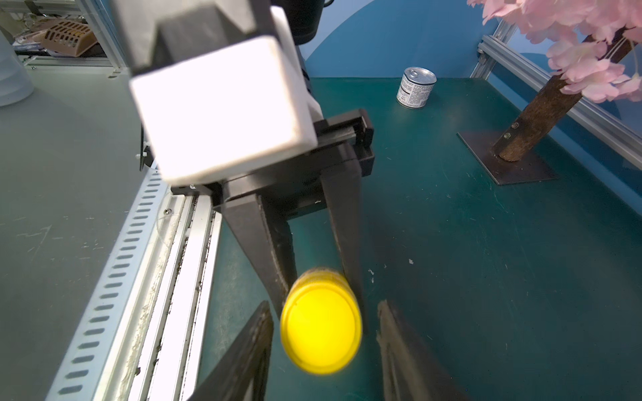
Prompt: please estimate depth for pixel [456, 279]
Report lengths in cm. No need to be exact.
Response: 31 centimeters.

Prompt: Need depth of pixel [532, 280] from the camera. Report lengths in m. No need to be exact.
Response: 0.32 meters.

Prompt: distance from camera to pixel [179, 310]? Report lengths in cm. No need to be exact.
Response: 26 centimeters.

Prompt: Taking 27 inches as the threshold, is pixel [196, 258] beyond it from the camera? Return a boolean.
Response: False

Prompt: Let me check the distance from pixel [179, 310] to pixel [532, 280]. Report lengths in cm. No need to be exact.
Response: 47 centimeters.

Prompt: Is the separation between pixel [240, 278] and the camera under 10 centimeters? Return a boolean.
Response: False

